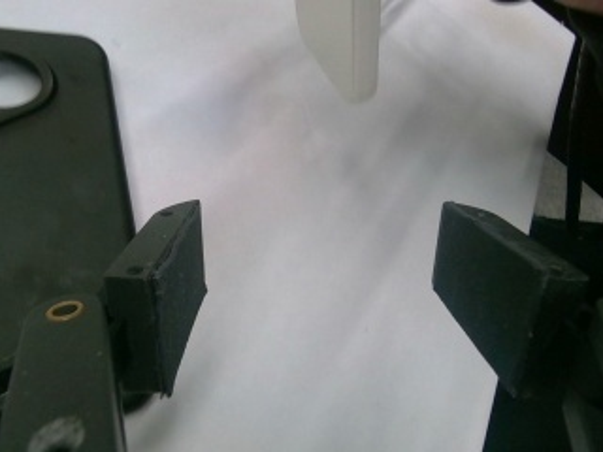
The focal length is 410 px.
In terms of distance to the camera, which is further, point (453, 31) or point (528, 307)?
point (453, 31)

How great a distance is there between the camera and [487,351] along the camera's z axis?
8.8cm

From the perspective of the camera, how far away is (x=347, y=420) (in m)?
0.161

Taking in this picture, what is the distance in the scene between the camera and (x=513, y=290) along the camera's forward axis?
0.080 meters

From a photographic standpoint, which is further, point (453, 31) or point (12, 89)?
point (453, 31)

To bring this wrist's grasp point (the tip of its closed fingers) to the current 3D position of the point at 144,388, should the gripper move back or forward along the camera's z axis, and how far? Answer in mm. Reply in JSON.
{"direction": "back", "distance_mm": 40}

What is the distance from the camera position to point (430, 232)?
228 millimetres

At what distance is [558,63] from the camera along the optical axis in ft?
1.314

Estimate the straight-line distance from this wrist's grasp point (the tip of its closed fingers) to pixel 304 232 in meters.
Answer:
0.082

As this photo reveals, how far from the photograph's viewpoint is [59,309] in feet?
0.222

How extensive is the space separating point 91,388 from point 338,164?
18.7 cm

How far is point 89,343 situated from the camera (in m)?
0.059

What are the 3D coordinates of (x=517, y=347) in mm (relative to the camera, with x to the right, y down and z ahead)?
(40, 23, 78)

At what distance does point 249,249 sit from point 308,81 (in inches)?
4.76

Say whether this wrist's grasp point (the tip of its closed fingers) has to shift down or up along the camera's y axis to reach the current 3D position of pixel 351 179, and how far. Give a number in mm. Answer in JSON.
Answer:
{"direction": "up", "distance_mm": 27}

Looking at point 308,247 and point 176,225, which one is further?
point 308,247

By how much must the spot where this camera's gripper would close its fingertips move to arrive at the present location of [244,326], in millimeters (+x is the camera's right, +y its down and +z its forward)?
(-26, 38, 49)

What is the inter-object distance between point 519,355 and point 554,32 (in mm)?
470

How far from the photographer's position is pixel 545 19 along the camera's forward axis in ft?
1.428

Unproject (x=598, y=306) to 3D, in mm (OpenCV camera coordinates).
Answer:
(49, 13, 70)

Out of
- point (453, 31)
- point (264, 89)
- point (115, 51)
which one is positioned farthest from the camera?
point (453, 31)

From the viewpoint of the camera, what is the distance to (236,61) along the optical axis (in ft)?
0.753

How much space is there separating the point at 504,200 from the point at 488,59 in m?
0.150

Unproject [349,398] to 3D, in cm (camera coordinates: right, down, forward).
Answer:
(1.9, 6.9, 16.5)

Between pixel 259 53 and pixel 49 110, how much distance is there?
12.5cm

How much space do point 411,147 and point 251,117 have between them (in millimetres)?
103

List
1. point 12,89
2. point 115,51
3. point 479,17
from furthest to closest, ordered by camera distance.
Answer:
point 479,17 > point 115,51 > point 12,89
